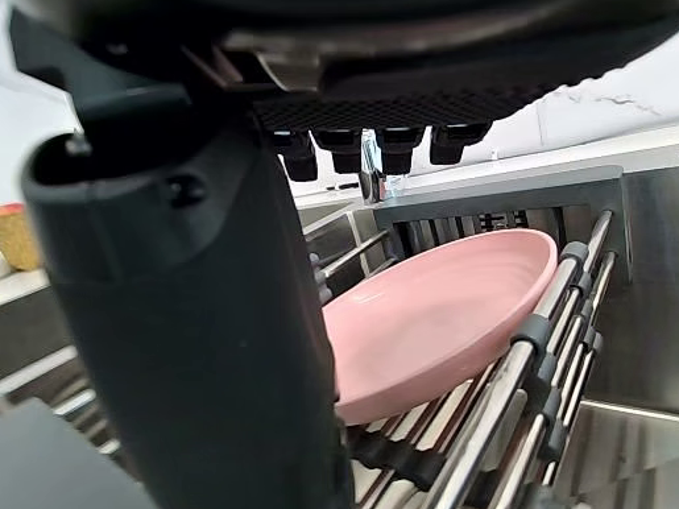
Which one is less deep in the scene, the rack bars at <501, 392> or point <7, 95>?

the rack bars at <501, 392>

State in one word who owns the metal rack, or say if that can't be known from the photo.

Unknown

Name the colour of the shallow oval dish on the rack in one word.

Pink

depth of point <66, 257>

4.7 cm

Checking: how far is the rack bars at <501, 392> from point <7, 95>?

121.3 cm

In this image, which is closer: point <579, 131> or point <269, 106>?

point <269, 106>

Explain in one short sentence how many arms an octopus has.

An octopus has eight arms.

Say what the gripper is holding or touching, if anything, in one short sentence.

The view is partly blocked by the black gripper, so I can't tell for sure whether it is touching the dish beside it.

